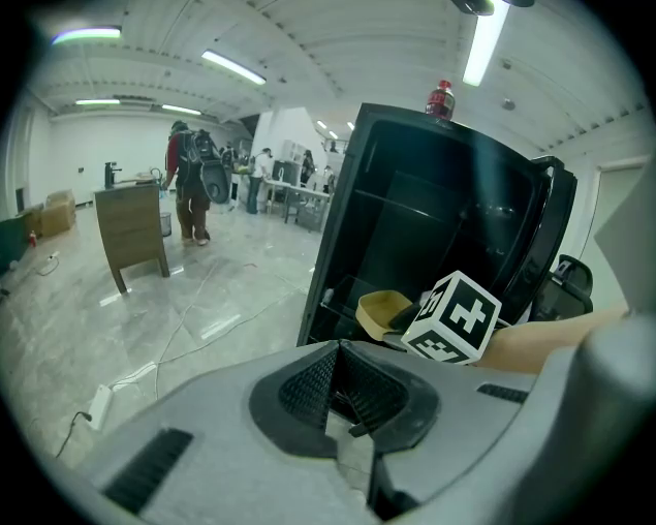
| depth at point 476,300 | 0.12m. |
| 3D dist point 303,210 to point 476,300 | 3.44m. |
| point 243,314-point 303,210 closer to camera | Point 243,314. |
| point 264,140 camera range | 3.10m. |
